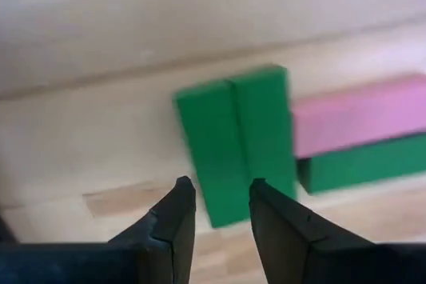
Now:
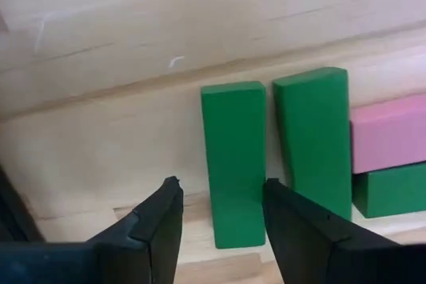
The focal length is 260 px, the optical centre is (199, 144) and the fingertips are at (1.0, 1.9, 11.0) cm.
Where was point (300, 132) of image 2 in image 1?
[252, 123]
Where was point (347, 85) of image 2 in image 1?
[287, 82]
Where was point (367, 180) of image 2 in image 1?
[310, 163]
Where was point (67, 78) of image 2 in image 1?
[35, 67]
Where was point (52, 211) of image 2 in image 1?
[17, 200]
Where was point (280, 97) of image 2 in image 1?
[236, 93]
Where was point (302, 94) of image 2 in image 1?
[254, 90]
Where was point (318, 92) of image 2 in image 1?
[267, 89]
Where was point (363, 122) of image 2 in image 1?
[302, 113]
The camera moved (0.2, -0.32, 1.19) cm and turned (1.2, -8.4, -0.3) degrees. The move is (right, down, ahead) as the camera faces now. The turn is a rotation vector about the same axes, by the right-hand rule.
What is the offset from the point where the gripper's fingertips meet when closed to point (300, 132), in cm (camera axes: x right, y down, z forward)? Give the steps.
Match in image 1: (252, 123)
Lens distortion: small
Without the rotation = (252, 123) rotated by (-1.2, 8.4, 0.3) degrees = (293, 128)
Shift in x = 293 − 300 = -7 px, too small to triangulate
Estimated depth ≈ 9.9 cm
Right of the camera = (x − centre x) × depth ÷ focal length = (300 − 199) × 9.9 ÷ 260 = 3.8 cm
Down from the camera = (y − centre y) × depth ÷ focal length = (132 − 144) × 9.9 ÷ 260 = -0.5 cm
From the fingertips = (right, down, depth) − fingertips = (3.8, -0.5, 9.9) − (1.0, 1.9, 11.0) = (2.8, -2.4, -1.1) cm
Between the fingers? no
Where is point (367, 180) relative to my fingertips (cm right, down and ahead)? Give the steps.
Match in image 1: (310, 163)
Lens distortion: small
Without the rotation = (310, 163) rotated by (-1.2, 8.4, 0.3) degrees = (359, 171)
Shift in y = 171 − 180 = -9 px, too small to triangulate
Estimated depth ≈ 10.6 cm
Right of the camera = (x − centre x) × depth ÷ focal length = (367 − 199) × 10.6 ÷ 260 = 6.8 cm
Down from the camera = (y − centre y) × depth ÷ focal length = (180 − 144) × 10.6 ÷ 260 = 1.5 cm
From the fingertips = (right, down, depth) − fingertips = (6.8, 1.5, 10.6) − (1.0, 1.9, 11.0) = (5.8, -0.4, -0.4) cm
Between the fingers? no
